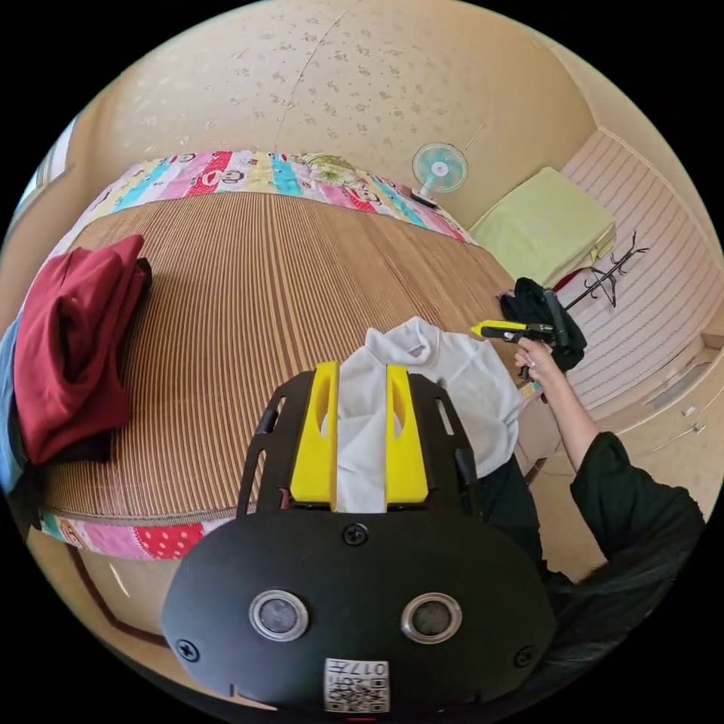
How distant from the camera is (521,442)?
1.48 meters

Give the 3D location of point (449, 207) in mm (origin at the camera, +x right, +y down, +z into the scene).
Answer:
(805, -1508, 1567)

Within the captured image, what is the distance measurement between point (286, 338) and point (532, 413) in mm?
2294

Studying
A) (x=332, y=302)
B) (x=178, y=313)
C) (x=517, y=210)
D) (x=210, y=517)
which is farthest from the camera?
(x=517, y=210)

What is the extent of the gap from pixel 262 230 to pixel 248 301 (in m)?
0.27

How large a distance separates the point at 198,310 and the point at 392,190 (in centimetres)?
142.9

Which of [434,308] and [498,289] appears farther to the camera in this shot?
[498,289]

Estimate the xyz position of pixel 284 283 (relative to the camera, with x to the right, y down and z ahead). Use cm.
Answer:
(-16.2, -17.3, 39.7)

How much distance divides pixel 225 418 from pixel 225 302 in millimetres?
209

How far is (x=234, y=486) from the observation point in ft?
0.68

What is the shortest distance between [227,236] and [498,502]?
35.50 inches

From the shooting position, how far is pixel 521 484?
0.40 m

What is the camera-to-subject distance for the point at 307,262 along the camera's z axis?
0.45 m

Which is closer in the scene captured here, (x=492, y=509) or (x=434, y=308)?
(x=492, y=509)

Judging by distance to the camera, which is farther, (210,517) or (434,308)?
(434,308)

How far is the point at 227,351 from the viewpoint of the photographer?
0.29 metres

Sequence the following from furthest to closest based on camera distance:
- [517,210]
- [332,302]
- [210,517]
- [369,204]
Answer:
[517,210] → [369,204] → [332,302] → [210,517]

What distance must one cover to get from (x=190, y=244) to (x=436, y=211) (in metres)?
1.49

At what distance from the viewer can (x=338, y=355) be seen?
371 millimetres

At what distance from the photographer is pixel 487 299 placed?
2.511 ft

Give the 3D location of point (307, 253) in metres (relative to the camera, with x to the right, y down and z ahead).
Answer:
(-0.140, -0.282, 0.469)

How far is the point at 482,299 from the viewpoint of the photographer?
2.436 feet

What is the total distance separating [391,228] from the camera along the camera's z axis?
737 mm
